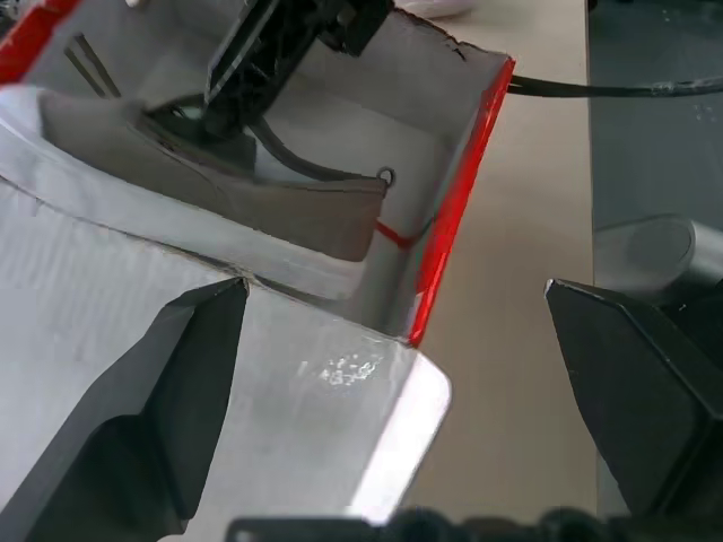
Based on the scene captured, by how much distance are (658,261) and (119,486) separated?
0.430 metres

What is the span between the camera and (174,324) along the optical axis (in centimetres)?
7.4

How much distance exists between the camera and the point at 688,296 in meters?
0.360

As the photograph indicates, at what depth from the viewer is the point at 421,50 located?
8.83 inches

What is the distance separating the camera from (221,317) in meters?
0.086

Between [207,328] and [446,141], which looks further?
[446,141]

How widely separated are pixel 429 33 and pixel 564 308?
17.4 centimetres

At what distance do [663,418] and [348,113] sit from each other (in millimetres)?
256

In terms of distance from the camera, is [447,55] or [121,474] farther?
[447,55]

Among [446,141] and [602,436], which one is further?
[446,141]

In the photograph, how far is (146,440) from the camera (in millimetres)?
62

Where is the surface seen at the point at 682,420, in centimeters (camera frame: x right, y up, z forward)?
(4.6, -2.1, 6.3)

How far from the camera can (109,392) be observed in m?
0.063

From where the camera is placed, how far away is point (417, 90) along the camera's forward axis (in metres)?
0.252

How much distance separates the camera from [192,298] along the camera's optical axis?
8.2cm

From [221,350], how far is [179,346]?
0.017 metres

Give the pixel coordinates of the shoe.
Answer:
(260, 203)

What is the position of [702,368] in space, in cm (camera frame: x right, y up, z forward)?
(5.1, -1.4, 6.5)
